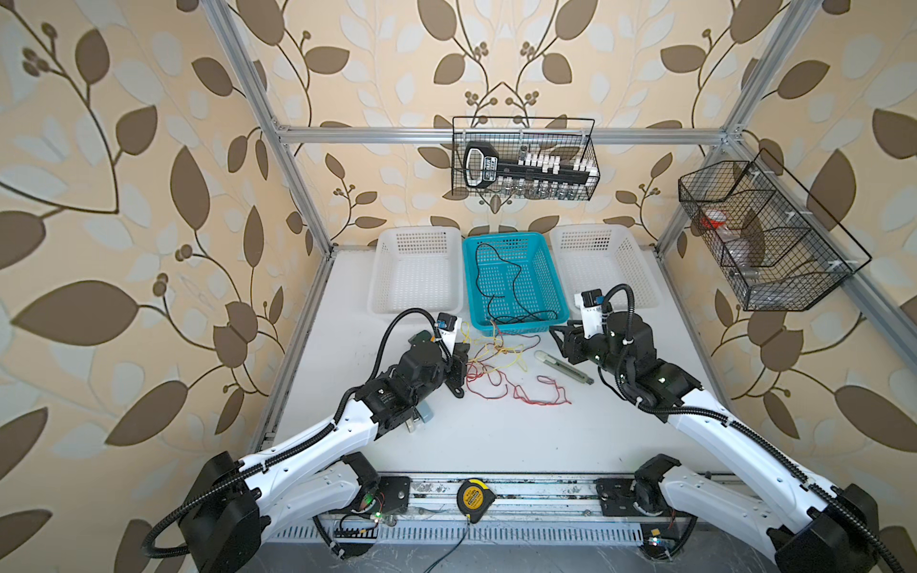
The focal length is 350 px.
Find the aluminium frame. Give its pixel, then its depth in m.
(893, 309), 0.560 m
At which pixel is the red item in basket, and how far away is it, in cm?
(716, 219), 81.9 cm
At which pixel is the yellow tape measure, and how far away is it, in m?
(474, 496), 0.725 m
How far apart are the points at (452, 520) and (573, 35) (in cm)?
106.5
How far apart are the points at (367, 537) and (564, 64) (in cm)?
113.2
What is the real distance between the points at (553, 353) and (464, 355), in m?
0.36
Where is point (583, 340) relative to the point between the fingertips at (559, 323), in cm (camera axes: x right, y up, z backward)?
2.2, -2.0, 10.0
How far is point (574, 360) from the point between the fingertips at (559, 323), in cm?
11.0
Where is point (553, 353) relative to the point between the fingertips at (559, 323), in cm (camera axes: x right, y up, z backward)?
2.8, -10.2, -18.2
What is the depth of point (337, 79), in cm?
84.5
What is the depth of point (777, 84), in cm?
79.6
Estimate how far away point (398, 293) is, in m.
1.10
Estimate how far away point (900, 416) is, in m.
0.56
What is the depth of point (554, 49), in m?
0.79
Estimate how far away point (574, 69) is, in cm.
82.3
